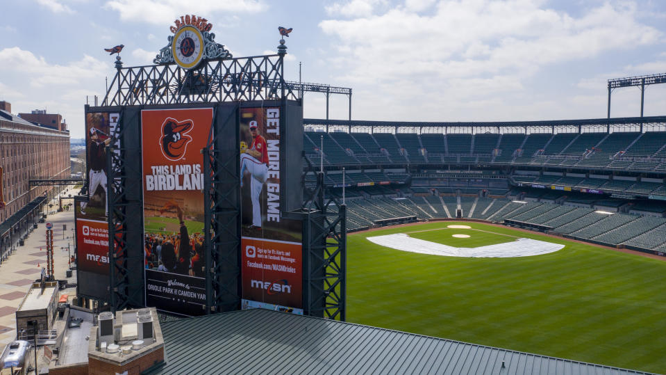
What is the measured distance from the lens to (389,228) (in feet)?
258

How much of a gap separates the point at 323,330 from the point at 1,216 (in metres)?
63.9

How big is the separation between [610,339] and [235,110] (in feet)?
96.7

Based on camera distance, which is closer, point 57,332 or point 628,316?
point 57,332

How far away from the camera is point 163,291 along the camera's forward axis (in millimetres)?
27938

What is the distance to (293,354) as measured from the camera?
18.3m

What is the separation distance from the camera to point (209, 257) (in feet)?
81.7

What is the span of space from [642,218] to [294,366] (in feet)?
238

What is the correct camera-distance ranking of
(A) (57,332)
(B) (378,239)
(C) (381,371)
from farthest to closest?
(B) (378,239) > (A) (57,332) > (C) (381,371)

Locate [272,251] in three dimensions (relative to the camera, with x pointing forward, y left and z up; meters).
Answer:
(25.56, 3.31, -3.50)

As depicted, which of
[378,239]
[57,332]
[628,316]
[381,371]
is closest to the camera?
[381,371]

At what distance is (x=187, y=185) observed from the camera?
89.1ft

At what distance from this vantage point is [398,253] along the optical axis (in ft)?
196

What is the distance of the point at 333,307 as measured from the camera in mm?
26531

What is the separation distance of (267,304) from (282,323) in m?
4.23

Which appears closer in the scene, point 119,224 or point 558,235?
point 119,224

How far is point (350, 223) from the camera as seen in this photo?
7681 centimetres

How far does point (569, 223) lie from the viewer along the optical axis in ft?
249

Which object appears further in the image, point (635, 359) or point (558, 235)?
point (558, 235)

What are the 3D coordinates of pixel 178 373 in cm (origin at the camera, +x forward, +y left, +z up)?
(1697, 561, -674)

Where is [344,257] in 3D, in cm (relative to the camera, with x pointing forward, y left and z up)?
(2538, -64, -381)

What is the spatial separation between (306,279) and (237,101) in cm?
1058

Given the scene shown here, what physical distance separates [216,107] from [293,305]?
38.9 feet
